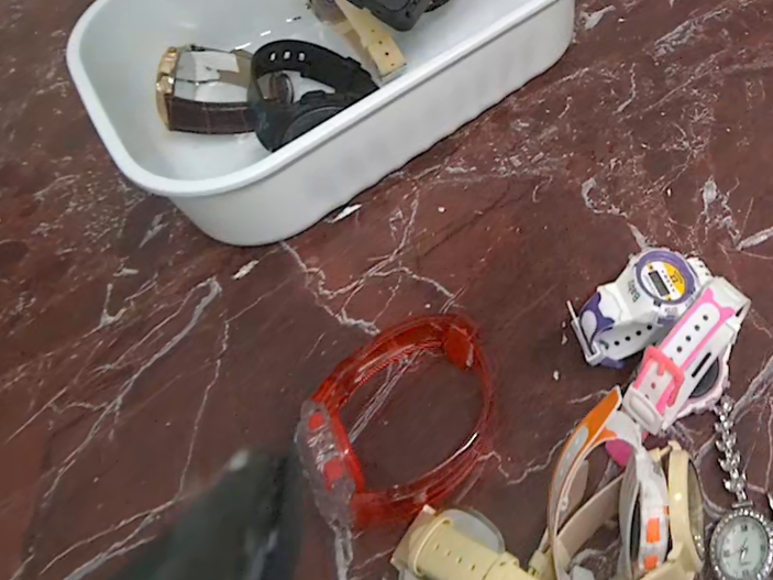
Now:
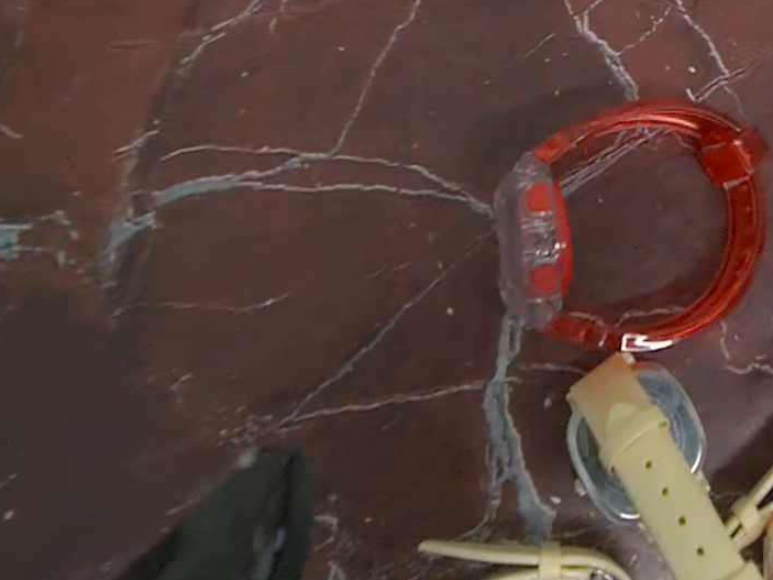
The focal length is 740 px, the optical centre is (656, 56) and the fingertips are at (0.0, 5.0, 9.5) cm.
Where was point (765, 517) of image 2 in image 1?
[549, 552]
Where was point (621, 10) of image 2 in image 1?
[367, 295]
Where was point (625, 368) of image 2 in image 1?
[429, 518]
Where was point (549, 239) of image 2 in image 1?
[328, 445]
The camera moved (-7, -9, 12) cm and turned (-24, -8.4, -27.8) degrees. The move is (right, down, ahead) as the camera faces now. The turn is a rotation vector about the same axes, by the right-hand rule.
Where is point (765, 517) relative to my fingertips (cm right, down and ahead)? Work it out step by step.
Match in image 1: (549, 552)
Lens distortion: small
Corrected for the turn = (549, 552) rotated by (24, 8.4, 27.8) degrees = (548, 126)
Parallax in y = 126 − 517 = -391 px
Pixels from centre = 126 − 56 = 70 px
Depth = (focal length × move down − pixels from centre × move ahead) ÷ parallax = (740 × (-9) − 70 × 12) ÷ (-391) = (-6660 − 840) ÷ (-391) = -7500 ÷ (-391) = 19.2 cm
Right of the camera ≈ 2.8 cm
Down from the camera ≈ 11.2 cm
From the fingertips = (right, down, depth) − fingertips = (2.8, 11.2, 19.2) − (0.0, 5.0, 9.5) = (2.8, 6.2, 9.7) cm
Is that point where the fingertips would close? no
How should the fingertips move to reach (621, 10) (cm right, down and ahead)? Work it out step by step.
Match in image 1: (367, 295)
Lens distortion: small, but non-square pixels can throw off triangulation
Depth ≈ 24.3 cm
Right of the camera = (x − centre x) × depth ÷ focal length = (621 − 656) × 24.3 ÷ 740 = -1.1 cm
Down from the camera = (y − centre y) × depth ÷ focal length = (10 − 56) × 24.3 ÷ 740 = -1.5 cm
From the fingertips = (right, down, depth) − fingertips = (-1.1, -1.5, 24.3) − (0.0, 5.0, 9.5) = (-1.1, -6.5, 14.8) cm
Is that point where the fingertips would close? no
